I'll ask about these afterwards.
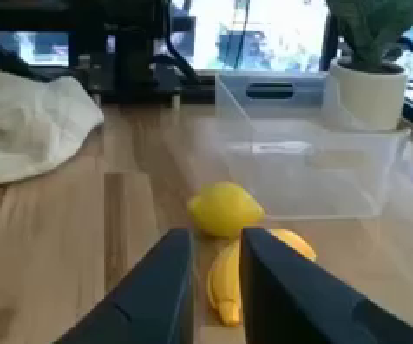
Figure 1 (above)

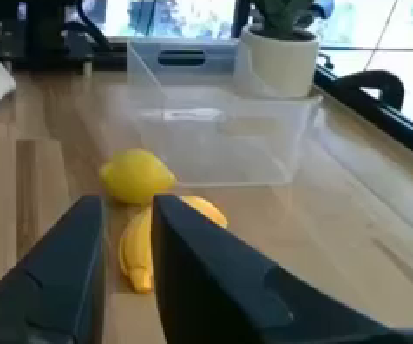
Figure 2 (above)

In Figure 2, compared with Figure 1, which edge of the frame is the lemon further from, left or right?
right

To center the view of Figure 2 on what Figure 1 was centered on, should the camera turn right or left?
left

